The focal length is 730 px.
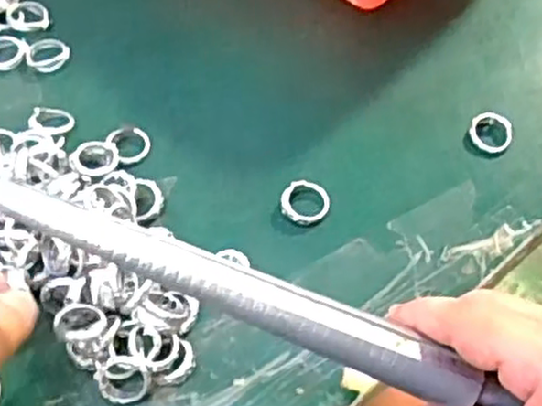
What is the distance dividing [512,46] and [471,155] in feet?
0.271

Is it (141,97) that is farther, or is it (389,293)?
(141,97)

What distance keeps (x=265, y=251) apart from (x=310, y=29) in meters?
0.146

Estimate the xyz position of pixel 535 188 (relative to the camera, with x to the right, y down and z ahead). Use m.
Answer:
(0.129, -0.007, 0.348)

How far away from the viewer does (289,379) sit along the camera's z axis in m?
0.306

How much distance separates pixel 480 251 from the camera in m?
0.330

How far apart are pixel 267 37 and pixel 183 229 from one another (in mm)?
133

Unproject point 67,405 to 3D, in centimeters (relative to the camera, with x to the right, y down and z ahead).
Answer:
(-8.5, 8.5, 30.9)

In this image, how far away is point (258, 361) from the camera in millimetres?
312

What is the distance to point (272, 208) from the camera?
1.161 ft

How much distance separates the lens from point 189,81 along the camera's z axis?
0.403 metres

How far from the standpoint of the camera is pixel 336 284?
328 millimetres

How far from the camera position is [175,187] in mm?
363

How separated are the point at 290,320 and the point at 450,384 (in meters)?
0.065

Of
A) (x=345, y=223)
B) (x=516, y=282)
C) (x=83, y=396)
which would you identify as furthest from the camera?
(x=516, y=282)

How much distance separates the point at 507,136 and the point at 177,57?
18.7cm

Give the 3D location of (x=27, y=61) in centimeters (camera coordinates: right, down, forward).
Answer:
(-13.6, -7.9, 41.3)

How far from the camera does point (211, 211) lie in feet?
1.164

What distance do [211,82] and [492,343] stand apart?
0.222m

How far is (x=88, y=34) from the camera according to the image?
42.6cm

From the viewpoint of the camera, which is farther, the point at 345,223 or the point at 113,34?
the point at 113,34

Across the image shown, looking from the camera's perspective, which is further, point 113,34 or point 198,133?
point 113,34

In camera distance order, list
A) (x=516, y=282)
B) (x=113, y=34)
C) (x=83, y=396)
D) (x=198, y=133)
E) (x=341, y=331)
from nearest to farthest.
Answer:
(x=341, y=331), (x=83, y=396), (x=198, y=133), (x=113, y=34), (x=516, y=282)
